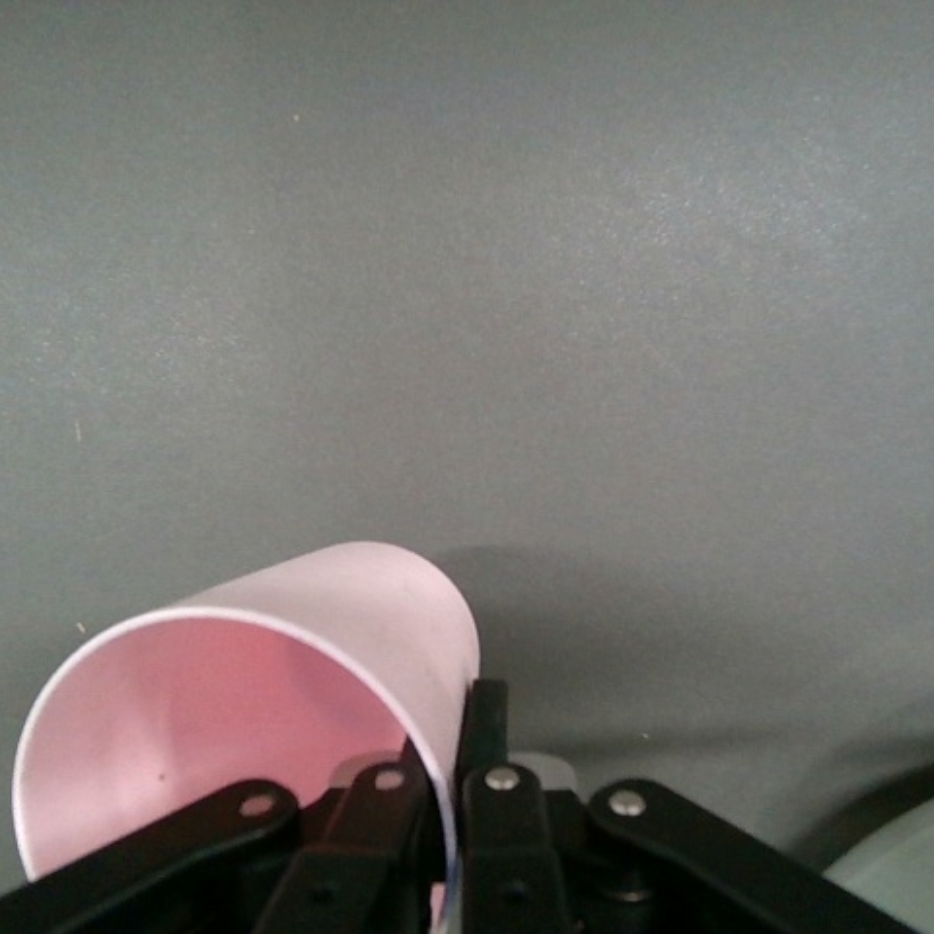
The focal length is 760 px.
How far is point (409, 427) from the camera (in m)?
0.227
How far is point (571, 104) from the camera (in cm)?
22.0
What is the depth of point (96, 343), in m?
0.231
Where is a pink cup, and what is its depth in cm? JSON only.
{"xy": [304, 666], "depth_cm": 20.9}
